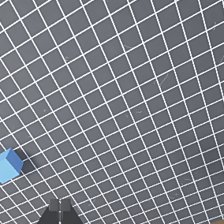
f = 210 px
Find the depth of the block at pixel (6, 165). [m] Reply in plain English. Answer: The block at pixel (6, 165) sits 0.199 m from the camera.
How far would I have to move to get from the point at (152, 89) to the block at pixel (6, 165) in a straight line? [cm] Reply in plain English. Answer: distance from the point at (152, 89) to the block at pixel (6, 165) is roughly 17.3 cm
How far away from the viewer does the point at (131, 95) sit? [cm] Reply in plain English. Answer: The point at (131, 95) is at a depth of 22.9 cm.
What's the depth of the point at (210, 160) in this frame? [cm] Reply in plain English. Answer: The point at (210, 160) appears at a camera distance of 27.6 cm.
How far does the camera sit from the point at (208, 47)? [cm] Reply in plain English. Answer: From the viewpoint of this photo, the point at (208, 47) is 23.0 cm away.
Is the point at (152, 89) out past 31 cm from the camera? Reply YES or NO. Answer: NO
